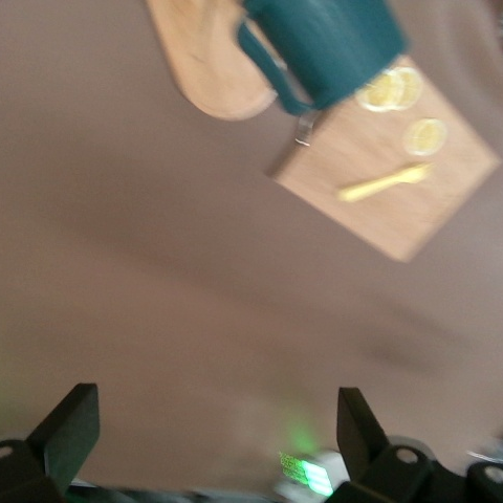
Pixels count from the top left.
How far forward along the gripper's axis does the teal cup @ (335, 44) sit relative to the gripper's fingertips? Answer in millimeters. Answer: 117 millimeters
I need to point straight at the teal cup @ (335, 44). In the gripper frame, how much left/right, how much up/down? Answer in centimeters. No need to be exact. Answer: 7 centimeters right, then 19 centimeters up
